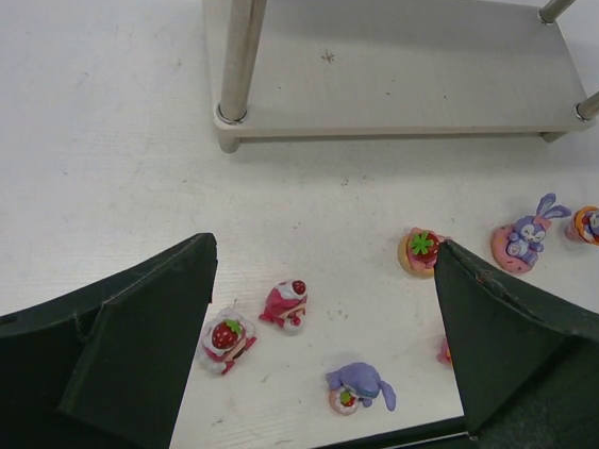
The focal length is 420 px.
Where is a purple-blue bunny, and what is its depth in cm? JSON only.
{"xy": [360, 379], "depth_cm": 36.2}
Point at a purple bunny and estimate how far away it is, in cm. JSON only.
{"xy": [530, 228], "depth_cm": 48.9}
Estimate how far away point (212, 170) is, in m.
0.447
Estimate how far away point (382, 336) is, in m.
0.440
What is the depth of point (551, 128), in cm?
53.7
